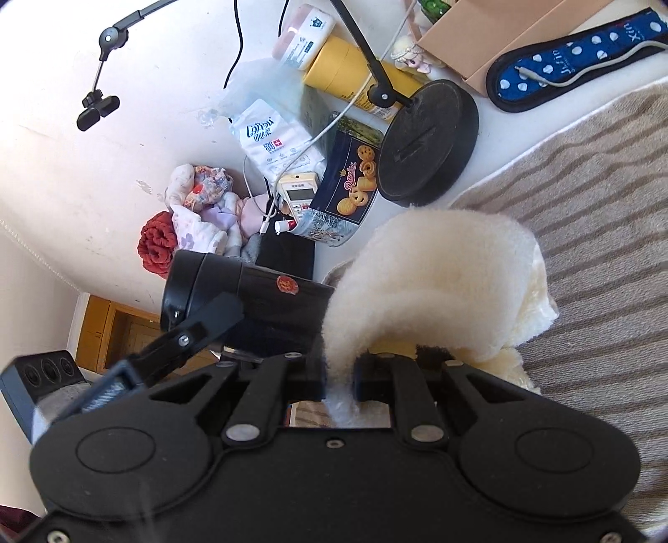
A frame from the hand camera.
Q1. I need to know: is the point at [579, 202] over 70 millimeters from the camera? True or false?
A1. True.

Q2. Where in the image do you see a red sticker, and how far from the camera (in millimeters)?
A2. [286, 285], 180 millimeters

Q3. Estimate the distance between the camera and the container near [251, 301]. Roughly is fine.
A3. Approx. 166 millimeters.

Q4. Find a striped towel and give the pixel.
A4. [593, 209]

